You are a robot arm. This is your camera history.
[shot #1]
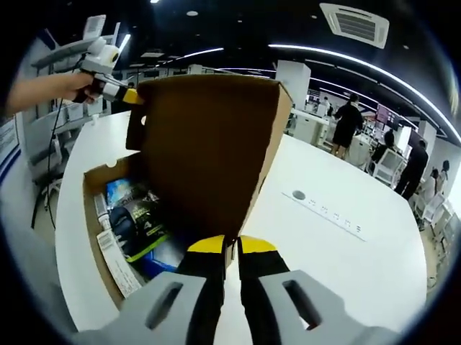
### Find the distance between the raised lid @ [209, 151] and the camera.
Roughly 17.3 cm from the viewpoint.

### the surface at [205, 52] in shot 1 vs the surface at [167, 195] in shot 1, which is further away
The farther one is the surface at [205, 52] in shot 1.

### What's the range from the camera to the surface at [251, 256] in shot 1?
Looks like 7.6 cm.

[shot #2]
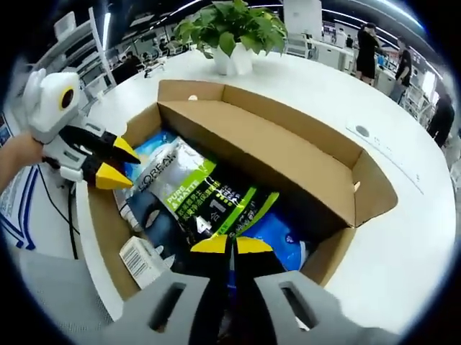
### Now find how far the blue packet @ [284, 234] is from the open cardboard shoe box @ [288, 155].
Around 7.4 cm, point to point.

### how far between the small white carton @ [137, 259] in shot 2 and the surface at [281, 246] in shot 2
Roughly 12.6 cm in a straight line.

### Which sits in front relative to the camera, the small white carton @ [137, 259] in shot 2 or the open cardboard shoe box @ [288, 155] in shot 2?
The small white carton is the nearer one.

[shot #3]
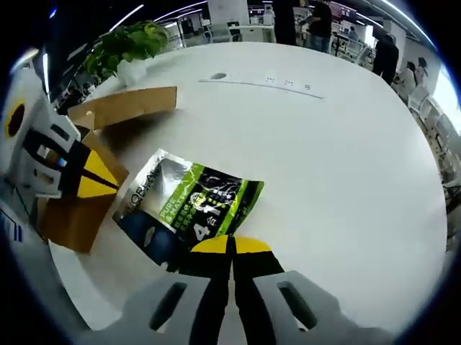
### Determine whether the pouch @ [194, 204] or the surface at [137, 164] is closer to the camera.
The pouch @ [194, 204] is closest.

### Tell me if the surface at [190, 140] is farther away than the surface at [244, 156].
Yes.

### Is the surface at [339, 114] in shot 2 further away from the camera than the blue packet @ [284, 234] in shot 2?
Yes.

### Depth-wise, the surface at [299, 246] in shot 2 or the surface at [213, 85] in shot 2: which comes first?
Closer: the surface at [299, 246] in shot 2

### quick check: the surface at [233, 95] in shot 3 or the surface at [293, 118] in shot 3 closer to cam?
The surface at [293, 118] in shot 3, I think.

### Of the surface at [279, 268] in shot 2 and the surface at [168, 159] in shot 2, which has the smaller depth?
I'd say the surface at [279, 268] in shot 2.

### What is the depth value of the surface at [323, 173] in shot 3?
Close to 14.9 cm.

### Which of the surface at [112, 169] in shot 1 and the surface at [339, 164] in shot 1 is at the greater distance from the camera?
The farther one is the surface at [339, 164] in shot 1.

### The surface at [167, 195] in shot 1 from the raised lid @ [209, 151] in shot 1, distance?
Somewhere around 13.5 cm.

